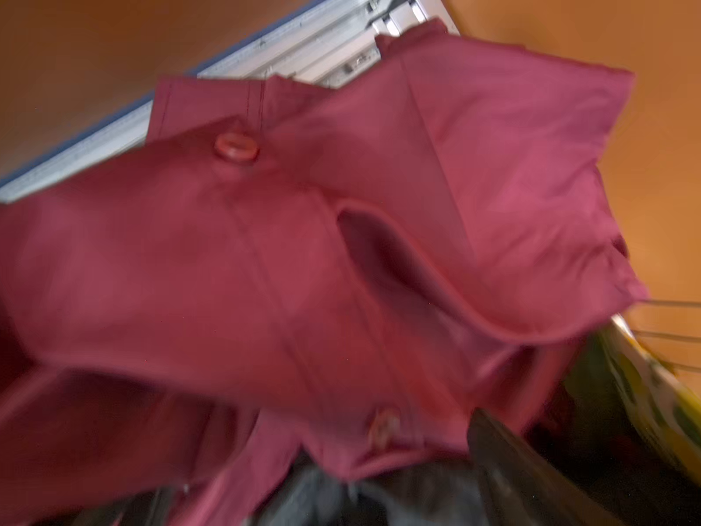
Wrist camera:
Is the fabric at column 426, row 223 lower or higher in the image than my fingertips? higher
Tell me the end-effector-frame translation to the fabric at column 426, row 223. 5.0cm to the right, 3.7cm up and 7.3cm forward
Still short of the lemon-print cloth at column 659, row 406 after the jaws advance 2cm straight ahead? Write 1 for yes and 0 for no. 1
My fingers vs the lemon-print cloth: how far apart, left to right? 16.8cm to the right
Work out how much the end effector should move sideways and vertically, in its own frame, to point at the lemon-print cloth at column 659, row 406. 16.8cm to the right and 4.1cm down
